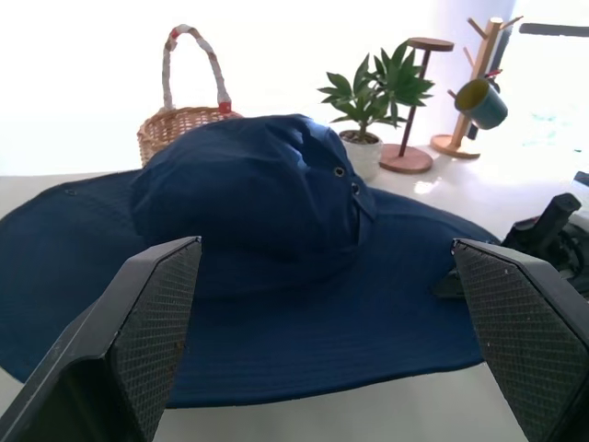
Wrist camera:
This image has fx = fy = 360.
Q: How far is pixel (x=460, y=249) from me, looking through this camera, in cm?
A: 10.3 centimetres
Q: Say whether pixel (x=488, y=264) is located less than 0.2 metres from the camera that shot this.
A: Yes
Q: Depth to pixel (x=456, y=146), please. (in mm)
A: 826 millimetres
